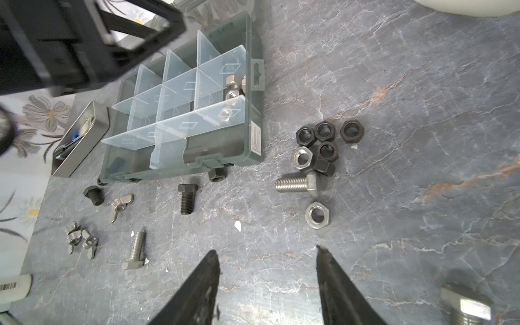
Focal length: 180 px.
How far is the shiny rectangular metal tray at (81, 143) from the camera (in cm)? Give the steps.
True size ≈ 21.2 cm
Edge pixels: (51, 175), (106, 106)
Size in pixels = √((106 − 51)² + (175 − 106)²) = 88 px
Distance from the camera = focal length × true size ÷ size in pixels = 180 × 21.2 ÷ 88 = 43.4 cm
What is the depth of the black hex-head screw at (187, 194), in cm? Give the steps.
True size ≈ 4.1 cm
Edge pixels: (187, 183), (187, 214)
Size in pixels = 214 − 183 = 31 px
Distance from the camera = focal length × true size ÷ size in pixels = 180 × 4.1 ÷ 31 = 23.8 cm
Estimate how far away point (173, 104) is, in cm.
29.3
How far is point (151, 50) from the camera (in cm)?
14.1
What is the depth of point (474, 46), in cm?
17.0
